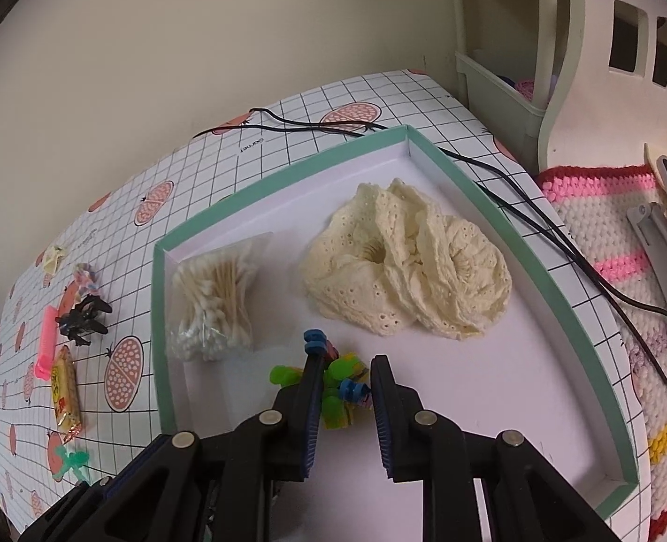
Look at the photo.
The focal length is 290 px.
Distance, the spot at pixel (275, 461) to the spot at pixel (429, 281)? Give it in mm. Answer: about 93 mm
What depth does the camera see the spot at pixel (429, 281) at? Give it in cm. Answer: about 12.0 cm
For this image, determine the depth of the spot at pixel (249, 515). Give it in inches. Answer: about 1.6 in
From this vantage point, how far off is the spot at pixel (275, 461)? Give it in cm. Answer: about 6.4 cm
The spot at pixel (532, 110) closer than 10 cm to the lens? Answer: no
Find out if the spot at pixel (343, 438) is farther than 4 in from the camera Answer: yes
